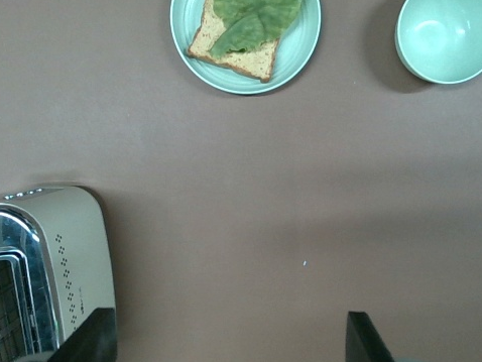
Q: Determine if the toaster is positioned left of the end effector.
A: Yep.
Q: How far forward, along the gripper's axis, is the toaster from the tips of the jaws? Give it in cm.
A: 22.1 centimetres.
